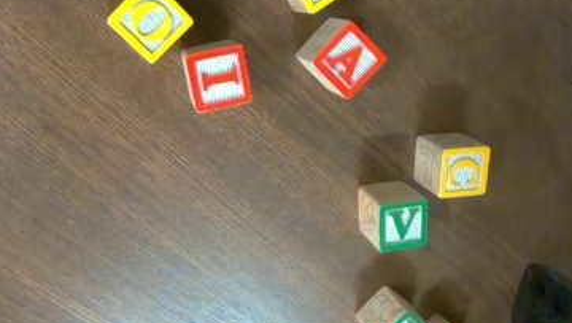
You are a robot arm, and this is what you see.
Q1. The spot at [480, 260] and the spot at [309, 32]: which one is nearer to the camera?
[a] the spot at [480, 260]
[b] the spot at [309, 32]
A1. [b]

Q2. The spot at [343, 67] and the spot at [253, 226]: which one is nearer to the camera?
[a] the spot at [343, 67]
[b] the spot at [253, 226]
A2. [a]

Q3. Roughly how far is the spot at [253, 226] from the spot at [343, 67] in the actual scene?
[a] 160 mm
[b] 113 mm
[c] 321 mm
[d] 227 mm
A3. [b]

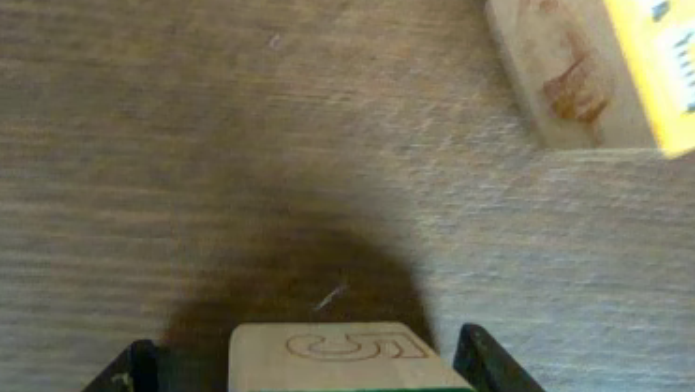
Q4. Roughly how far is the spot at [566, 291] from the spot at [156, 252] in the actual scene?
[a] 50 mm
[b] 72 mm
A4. [b]

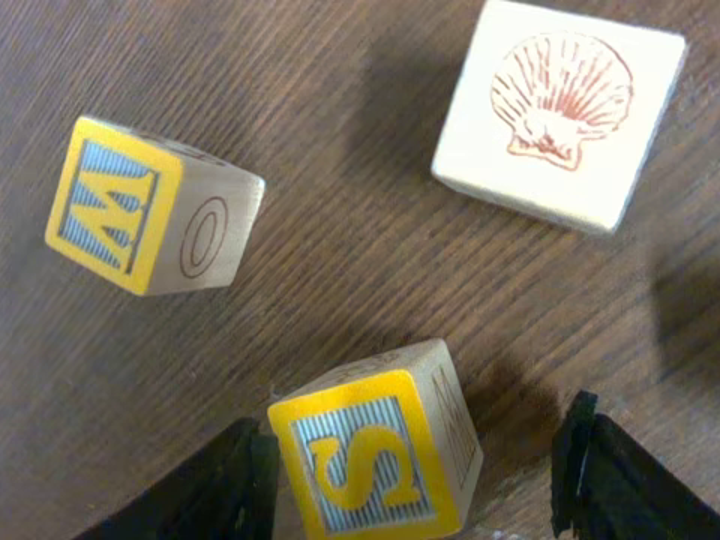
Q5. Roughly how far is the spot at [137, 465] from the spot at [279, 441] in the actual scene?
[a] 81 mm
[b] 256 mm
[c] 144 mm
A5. [a]

